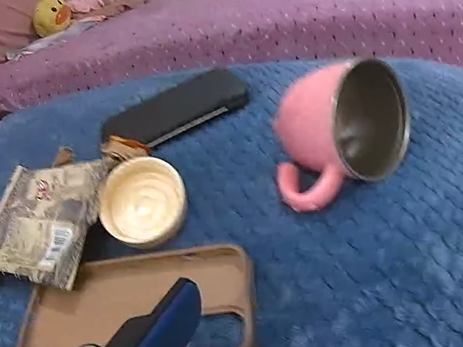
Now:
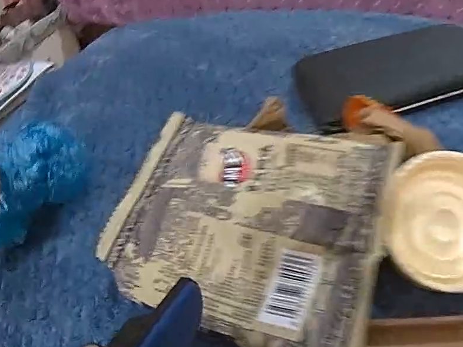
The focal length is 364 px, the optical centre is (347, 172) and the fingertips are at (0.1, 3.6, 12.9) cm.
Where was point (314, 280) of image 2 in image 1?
[66, 242]
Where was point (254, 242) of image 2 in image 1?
[43, 226]
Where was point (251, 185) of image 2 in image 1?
[47, 197]
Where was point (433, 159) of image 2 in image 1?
[132, 165]
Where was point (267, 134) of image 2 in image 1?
[58, 168]
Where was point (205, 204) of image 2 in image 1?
[25, 212]
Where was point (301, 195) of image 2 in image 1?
[68, 198]
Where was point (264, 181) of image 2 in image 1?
[54, 195]
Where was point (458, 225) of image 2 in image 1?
[152, 204]
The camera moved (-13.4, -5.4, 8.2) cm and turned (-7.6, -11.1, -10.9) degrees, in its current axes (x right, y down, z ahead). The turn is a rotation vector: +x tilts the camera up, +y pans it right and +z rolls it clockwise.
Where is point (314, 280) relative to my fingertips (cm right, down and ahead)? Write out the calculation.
Same point in image 1: (66, 242)
Lens distortion: too large to triangulate
Estimated depth ~ 12.9 cm
Right of the camera ~ -1.2 cm
Down from the camera ~ 4.0 cm
From the fingertips = (right, down, depth) - fingertips = (-1.2, 4.0, 12.9) - (0.1, 3.6, 12.9) = (-1.3, 0.4, 0.0) cm
Would closing now pinch that exact spot? yes
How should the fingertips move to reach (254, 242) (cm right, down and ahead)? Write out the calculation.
Same point in image 1: (43, 226)
Lens distortion: large, but it mostly cancels out here
With the camera's turn undone = (43, 226) rotated by (7.6, 11.1, 10.9) degrees = (147, 129)
Parallax in y = 129 - 242 = -113 px
Pixels from centre = 129 - 172 = -43 px
Depth = (focal length * move down - pixels from centre * move ahead) / parallax = (364 * (-5.4) - (-43) * 8.2) / (-113) = (-1965.6 - (-352.6)) / (-113) = -1613 / (-113) = 14.3 cm
Right of the camera ~ -3.8 cm
Down from the camera ~ 2.9 cm
From the fingertips = (right, down, depth) - fingertips = (-3.8, 2.9, 14.3) - (0.1, 3.6, 12.9) = (-3.9, -0.7, 1.4) cm
Would closing now pinch that exact spot? no
